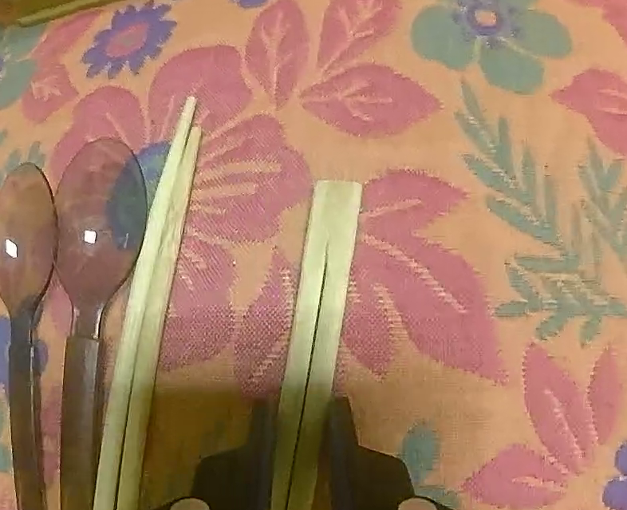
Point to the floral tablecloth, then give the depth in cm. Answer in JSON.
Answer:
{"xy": [583, 277], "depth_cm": 12.4}

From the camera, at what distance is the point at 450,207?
136mm

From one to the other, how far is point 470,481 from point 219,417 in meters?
0.07

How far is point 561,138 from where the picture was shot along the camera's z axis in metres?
0.14

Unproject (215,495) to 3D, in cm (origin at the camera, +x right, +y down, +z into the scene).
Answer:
(-1.8, 4.3, 8.0)

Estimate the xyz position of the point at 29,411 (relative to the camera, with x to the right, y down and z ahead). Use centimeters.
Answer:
(-9.4, 5.0, 13.6)

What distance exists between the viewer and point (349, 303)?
132 mm

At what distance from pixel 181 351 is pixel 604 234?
12.9cm

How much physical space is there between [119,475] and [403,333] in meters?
0.09

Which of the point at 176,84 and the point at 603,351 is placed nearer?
the point at 603,351

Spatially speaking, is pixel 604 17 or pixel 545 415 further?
pixel 604 17

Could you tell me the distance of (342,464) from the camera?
0.09 m

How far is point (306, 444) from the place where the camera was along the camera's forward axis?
0.12 meters

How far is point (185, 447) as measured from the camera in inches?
5.01

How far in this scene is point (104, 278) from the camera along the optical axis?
0.14 metres

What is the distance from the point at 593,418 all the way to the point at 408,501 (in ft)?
0.23

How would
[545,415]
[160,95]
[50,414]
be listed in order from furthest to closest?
[160,95] → [50,414] → [545,415]

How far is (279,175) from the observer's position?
0.483 ft
